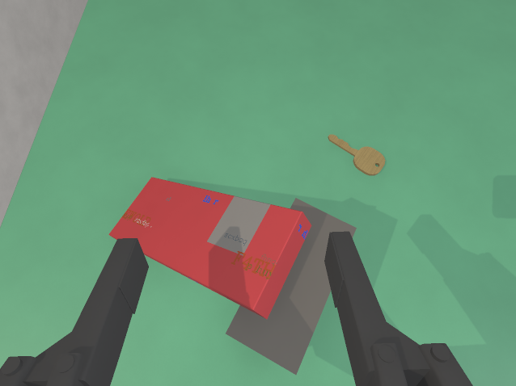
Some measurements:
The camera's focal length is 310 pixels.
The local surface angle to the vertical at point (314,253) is 90 degrees.
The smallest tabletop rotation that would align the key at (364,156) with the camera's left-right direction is 37 degrees.
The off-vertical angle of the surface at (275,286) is 33 degrees.
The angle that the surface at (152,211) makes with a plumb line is 57 degrees.
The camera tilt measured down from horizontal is 67 degrees.
